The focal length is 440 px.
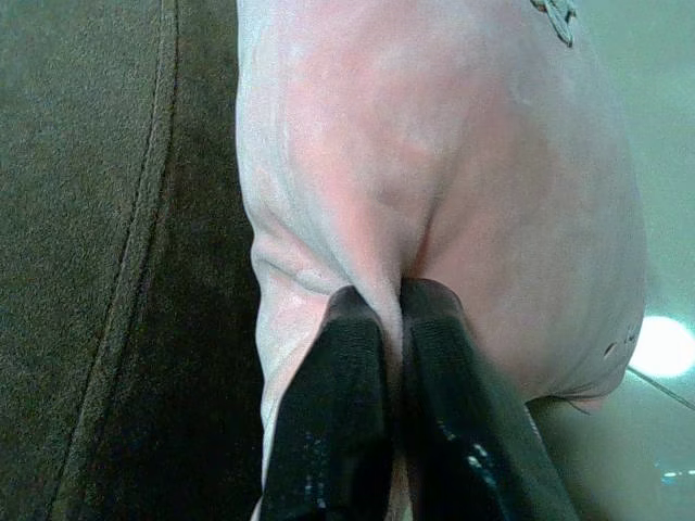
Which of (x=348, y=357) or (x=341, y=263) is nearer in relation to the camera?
(x=348, y=357)

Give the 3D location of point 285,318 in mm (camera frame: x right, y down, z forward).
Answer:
(-18, 16, 121)

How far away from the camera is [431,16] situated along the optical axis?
0.101 m

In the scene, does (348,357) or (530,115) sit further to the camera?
(530,115)

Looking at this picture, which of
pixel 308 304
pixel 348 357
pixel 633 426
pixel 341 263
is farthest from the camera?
pixel 633 426

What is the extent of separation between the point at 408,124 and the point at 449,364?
53mm

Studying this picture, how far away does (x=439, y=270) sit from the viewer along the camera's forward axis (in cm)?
10.7

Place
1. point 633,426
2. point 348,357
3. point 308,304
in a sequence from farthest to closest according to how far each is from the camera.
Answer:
1. point 633,426
2. point 308,304
3. point 348,357

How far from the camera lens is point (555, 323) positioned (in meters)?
0.141

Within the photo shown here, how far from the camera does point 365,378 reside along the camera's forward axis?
0.064m

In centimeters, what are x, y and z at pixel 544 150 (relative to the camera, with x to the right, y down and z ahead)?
(5.3, -3.0, 12.0)

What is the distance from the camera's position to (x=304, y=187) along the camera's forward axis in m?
0.096

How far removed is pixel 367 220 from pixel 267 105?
0.047 metres

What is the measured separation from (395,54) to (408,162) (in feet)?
0.080

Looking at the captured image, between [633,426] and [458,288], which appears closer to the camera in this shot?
[458,288]

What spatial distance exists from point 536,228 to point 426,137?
46 millimetres

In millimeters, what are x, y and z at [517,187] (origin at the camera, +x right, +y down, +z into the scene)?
(43, -19, 113)

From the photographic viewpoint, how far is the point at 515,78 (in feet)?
0.366

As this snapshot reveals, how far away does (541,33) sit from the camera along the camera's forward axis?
0.126 meters

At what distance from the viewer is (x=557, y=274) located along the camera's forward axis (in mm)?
133

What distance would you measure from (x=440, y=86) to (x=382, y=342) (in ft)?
0.194

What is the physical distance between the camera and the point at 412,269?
10.2 cm

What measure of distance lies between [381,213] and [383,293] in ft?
0.060
